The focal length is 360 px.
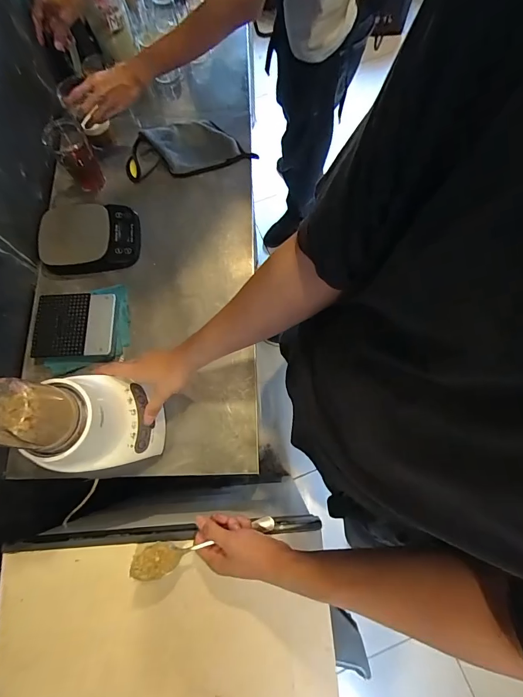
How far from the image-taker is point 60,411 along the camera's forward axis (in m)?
0.47

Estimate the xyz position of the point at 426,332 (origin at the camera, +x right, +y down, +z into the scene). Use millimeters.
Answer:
(109, -10, 240)

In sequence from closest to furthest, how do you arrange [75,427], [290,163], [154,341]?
[75,427], [154,341], [290,163]

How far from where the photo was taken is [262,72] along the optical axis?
1.71m

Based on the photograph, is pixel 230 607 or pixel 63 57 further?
pixel 63 57

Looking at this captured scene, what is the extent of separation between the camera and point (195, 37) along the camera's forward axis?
24.72 inches

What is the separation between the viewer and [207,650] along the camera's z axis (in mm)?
497

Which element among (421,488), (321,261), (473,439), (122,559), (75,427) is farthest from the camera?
(122,559)

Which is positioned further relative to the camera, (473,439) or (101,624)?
(101,624)

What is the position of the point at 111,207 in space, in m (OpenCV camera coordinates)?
(-0.315, -0.296, 0.759)

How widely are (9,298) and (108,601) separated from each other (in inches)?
21.19

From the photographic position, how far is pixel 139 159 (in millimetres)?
824

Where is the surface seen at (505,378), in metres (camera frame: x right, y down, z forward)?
(0.132, 0.016, 0.196)

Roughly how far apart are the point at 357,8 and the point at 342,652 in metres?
1.14

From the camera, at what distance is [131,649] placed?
1.666 feet

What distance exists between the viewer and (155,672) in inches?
19.53

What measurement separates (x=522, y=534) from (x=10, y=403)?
0.47 m

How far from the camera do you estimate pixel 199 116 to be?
0.84 m

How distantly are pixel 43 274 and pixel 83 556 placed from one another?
1.763ft

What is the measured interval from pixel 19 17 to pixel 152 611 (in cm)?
110.0

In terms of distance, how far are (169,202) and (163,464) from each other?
566 millimetres

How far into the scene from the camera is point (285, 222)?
1.53 metres

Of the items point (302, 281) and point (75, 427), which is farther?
point (75, 427)
